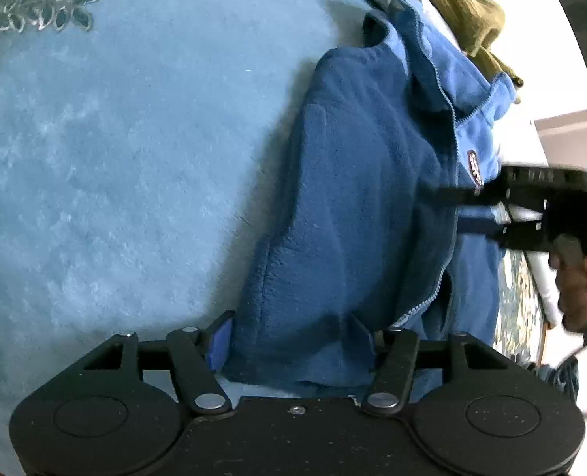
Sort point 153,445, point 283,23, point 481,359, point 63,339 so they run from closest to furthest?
point 153,445
point 481,359
point 63,339
point 283,23

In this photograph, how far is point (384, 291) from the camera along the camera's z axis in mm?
189

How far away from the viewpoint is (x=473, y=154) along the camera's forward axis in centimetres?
34.8

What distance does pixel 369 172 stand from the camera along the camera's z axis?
19.8 cm

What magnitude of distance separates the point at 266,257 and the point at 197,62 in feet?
0.436

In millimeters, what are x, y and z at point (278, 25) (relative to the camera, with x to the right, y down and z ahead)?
(-14, -182, 206)

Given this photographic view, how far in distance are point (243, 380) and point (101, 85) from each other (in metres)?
0.178

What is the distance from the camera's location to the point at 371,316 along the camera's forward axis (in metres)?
0.178

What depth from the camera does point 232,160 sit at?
167 mm

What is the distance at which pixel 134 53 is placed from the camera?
0.134 meters

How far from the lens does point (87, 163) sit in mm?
117

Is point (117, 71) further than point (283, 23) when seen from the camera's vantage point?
No

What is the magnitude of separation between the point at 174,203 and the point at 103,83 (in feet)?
0.279

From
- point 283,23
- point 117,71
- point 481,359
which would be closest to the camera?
point 481,359

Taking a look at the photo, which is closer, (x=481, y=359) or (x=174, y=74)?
(x=481, y=359)

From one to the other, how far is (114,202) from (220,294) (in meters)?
0.073

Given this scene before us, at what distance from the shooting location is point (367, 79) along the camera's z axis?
0.219m

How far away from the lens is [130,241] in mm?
128

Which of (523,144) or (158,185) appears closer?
(158,185)

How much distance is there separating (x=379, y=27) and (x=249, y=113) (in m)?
0.206

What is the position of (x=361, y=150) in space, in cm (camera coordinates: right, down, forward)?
(4.7, -6.1, 19.6)

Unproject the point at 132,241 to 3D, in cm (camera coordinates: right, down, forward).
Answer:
(-7.8, 0.1, 12.9)

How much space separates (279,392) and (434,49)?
1.401 ft
